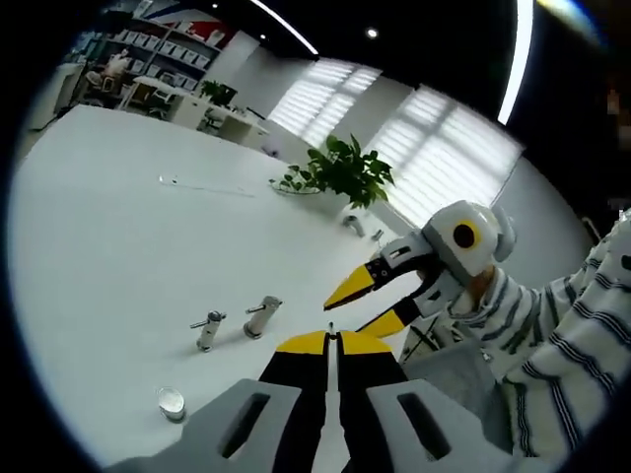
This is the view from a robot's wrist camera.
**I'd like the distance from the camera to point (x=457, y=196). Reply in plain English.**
Close to 208.5 cm.

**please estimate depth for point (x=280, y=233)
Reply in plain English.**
51.3 cm from the camera.

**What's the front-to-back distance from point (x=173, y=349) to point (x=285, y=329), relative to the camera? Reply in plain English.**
Roughly 13.3 cm.

